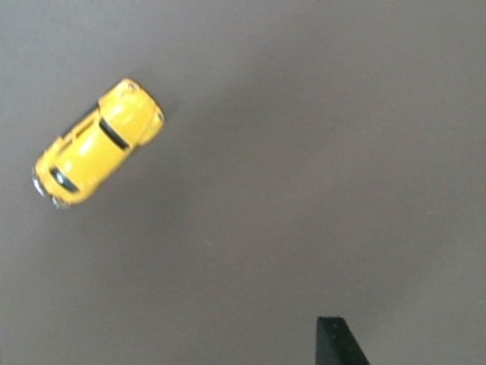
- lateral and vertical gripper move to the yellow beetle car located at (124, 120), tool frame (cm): left 4 / up 4
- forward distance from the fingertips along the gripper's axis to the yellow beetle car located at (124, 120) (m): 0.24
